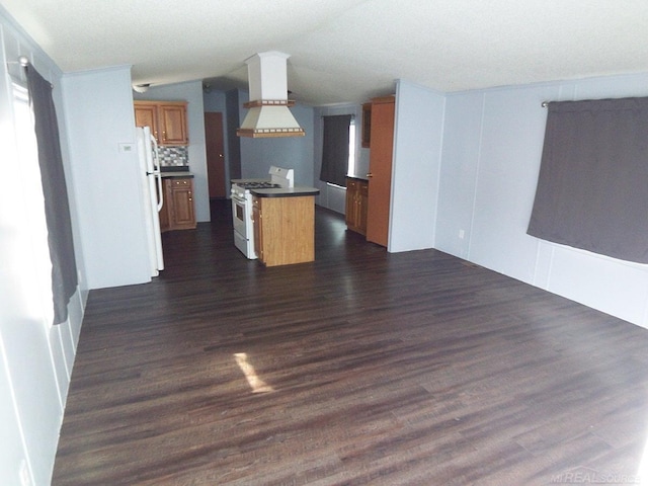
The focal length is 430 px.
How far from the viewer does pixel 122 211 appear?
445 centimetres

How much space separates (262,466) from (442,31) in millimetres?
3438

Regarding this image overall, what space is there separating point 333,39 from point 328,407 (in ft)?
11.7

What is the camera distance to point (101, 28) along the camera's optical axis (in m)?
2.70

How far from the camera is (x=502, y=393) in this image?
276cm

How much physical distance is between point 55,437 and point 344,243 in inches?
185

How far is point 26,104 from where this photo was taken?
2.44 metres

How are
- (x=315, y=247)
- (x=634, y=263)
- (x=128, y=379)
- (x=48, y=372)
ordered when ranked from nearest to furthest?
(x=48, y=372)
(x=128, y=379)
(x=634, y=263)
(x=315, y=247)

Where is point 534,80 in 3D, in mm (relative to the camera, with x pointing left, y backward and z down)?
(-2172, -4402, -1680)

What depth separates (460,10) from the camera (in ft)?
10.1

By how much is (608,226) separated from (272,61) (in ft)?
13.4

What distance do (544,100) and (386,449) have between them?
12.8ft

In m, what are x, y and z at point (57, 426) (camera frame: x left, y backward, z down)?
(1.44, -2.30, 0.99)

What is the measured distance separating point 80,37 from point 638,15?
3.57m

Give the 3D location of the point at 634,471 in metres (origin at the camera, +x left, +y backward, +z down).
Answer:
(-1.54, -2.12, 1.14)

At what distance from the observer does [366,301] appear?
425 centimetres

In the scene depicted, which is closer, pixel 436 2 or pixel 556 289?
pixel 436 2

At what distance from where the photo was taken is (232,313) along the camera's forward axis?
392cm

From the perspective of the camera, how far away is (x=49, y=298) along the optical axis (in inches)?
96.6

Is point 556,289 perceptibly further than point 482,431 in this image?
Yes

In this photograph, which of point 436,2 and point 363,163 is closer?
point 436,2

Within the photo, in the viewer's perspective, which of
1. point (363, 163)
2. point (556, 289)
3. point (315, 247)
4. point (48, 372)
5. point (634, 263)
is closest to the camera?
point (48, 372)

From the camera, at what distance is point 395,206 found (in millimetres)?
5832
